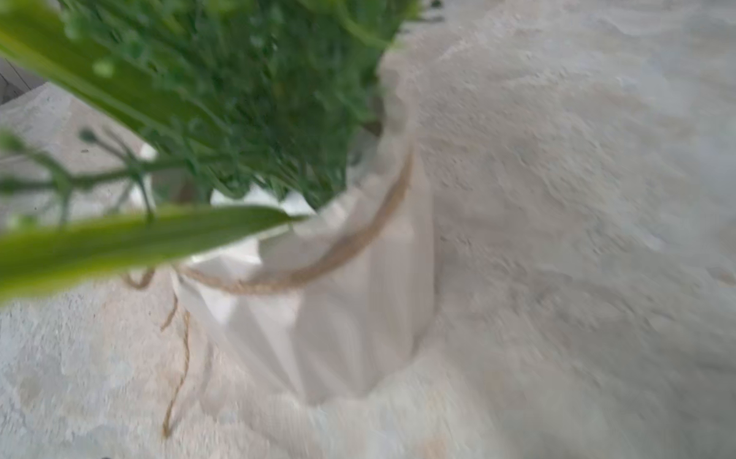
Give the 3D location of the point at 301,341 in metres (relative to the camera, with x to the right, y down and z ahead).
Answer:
(-0.019, 0.030, 0.113)

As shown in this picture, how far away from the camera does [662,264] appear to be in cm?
16.9

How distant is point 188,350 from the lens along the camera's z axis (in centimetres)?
17.5

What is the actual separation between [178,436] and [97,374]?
0.058 meters

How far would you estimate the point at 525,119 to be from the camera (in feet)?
0.757

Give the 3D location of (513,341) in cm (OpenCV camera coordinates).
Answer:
(5.2, 3.9, 15.8)

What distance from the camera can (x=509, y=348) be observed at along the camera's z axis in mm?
157

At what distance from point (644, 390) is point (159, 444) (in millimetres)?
173

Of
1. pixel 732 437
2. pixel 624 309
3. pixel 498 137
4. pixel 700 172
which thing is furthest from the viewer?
pixel 498 137

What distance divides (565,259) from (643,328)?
3.4 centimetres

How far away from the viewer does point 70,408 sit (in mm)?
166

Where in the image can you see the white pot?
[338,318]

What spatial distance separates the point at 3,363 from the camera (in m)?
0.187

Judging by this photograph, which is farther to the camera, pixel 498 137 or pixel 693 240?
pixel 498 137

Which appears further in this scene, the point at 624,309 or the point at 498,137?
the point at 498,137

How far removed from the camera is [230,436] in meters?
0.150

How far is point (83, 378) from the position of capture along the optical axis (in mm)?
174

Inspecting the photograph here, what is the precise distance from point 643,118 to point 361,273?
0.592 feet
